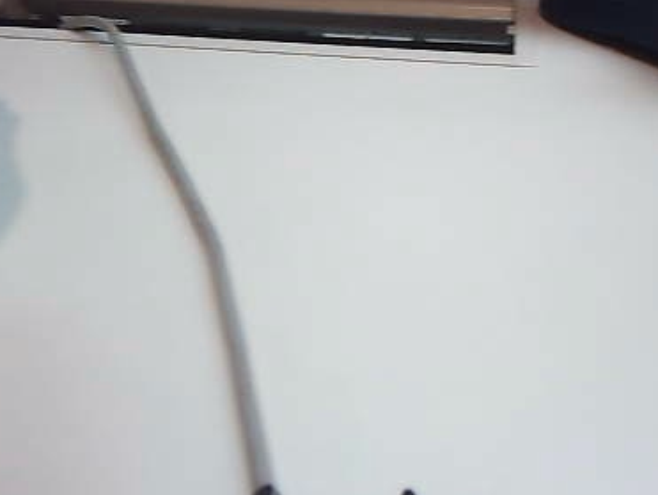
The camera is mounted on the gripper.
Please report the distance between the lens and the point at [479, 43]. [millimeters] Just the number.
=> 511
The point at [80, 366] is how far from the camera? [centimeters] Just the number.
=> 29.8
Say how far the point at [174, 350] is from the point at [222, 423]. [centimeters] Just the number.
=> 4.1
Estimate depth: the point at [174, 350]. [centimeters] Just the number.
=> 30.3
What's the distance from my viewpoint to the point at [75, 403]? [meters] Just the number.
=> 0.285
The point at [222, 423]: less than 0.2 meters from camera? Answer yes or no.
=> No
